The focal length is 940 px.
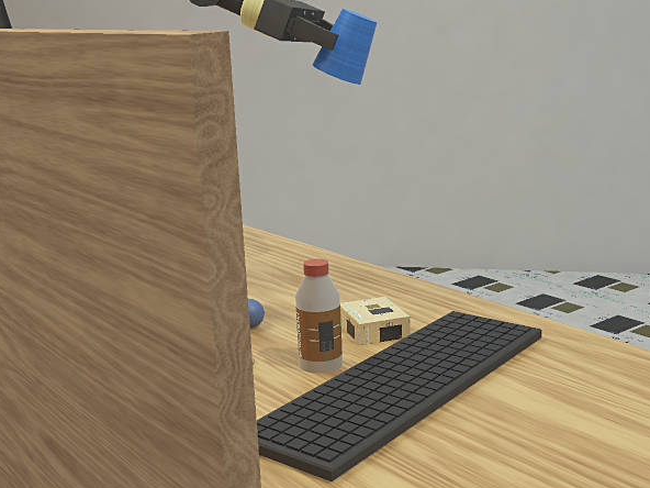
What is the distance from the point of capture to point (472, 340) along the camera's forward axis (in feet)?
3.831

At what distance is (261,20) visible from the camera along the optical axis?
127.0 cm

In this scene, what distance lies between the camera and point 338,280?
1.475 m

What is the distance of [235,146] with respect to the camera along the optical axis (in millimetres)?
406

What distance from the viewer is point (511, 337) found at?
3.837 feet

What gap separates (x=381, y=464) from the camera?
914 millimetres

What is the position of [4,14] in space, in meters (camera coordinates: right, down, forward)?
(-0.487, -0.349, 1.414)

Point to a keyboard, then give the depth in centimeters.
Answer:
(388, 394), 102.8 centimeters

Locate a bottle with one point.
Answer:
(318, 320)

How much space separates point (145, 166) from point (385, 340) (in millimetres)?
817

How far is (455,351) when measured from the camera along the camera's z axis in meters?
1.136

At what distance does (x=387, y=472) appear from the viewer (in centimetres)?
89.9

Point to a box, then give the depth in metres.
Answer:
(374, 320), 1.211 metres

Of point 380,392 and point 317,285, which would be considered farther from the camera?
point 317,285

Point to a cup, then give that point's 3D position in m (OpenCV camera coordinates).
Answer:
(348,47), at (0.032, -0.265, 1.280)

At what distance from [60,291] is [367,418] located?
0.483 m

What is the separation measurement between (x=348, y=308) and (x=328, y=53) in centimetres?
34.8

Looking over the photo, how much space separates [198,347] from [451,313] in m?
0.862

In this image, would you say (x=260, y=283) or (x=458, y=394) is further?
(x=260, y=283)

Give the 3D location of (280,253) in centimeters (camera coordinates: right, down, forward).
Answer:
(-7.7, 1.6, 163.9)

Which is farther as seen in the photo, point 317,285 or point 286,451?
point 317,285
